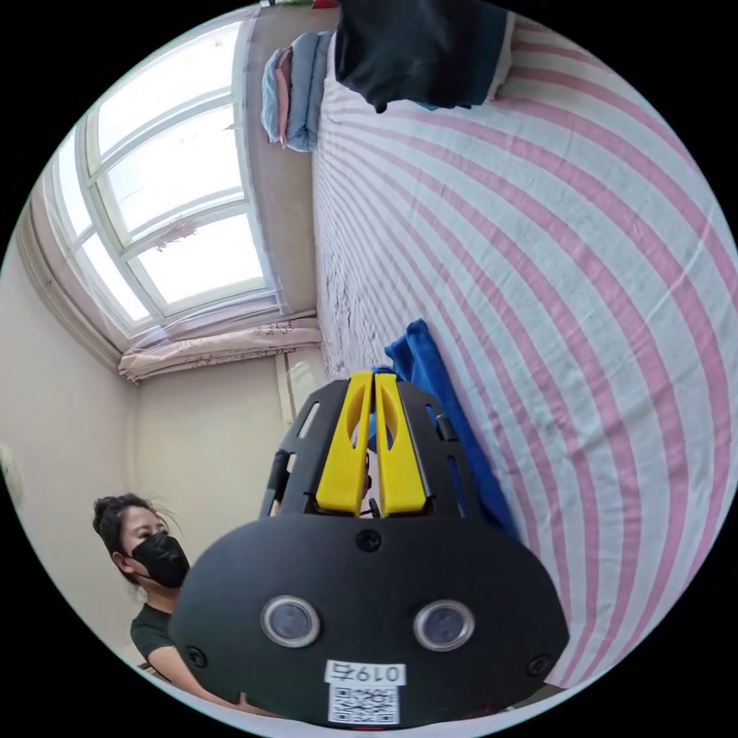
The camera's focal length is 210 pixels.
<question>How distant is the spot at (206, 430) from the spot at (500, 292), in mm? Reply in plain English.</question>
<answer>Straight line: 2992 millimetres.</answer>
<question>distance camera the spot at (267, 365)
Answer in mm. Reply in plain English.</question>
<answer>2655 millimetres, roughly.</answer>
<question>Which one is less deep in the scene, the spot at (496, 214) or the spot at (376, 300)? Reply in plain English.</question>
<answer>The spot at (496, 214) is closer.</answer>
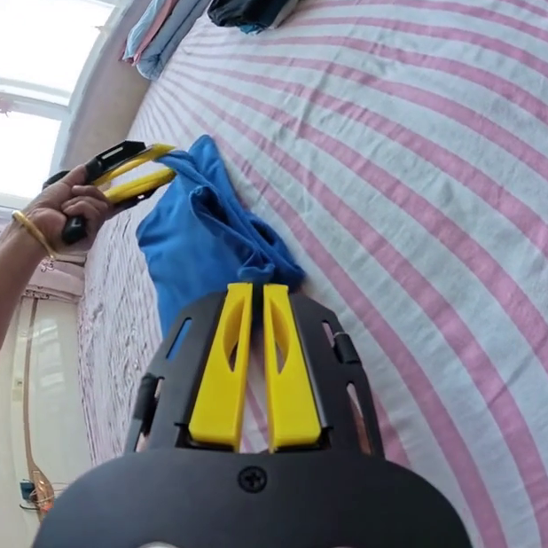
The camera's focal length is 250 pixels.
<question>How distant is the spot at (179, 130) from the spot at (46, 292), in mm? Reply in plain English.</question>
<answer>Straight line: 2426 millimetres.</answer>
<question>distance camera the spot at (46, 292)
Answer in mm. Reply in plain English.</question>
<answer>1839 millimetres, roughly.</answer>
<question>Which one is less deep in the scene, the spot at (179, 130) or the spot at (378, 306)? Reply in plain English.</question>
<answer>The spot at (378, 306) is closer.</answer>
